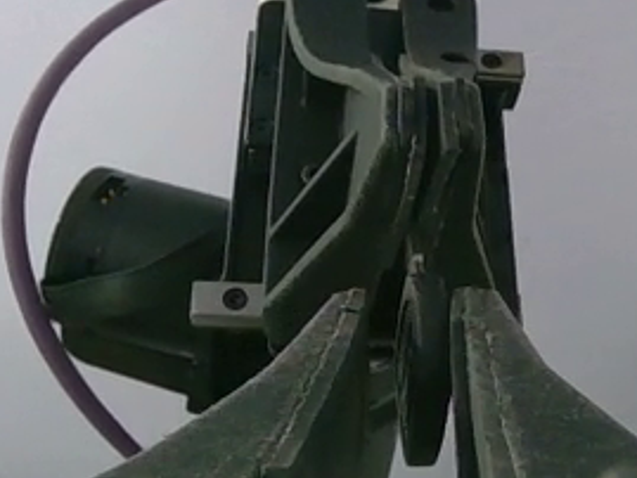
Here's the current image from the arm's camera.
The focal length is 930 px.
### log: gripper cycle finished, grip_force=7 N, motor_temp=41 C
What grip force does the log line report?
7 N

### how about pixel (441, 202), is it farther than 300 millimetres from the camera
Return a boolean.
false

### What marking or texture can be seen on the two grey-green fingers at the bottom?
They have rough, speckled surfaces with pale, worn-looking edges.

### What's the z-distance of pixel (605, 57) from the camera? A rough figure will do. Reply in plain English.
Pixel (605, 57) sits about 627 millimetres away.

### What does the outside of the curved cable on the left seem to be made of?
It seems to be made of smooth plastic or rubber.

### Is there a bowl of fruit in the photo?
No, there is no bowl of fruit in view.

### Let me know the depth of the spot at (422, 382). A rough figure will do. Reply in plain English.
It's about 147 millimetres away.

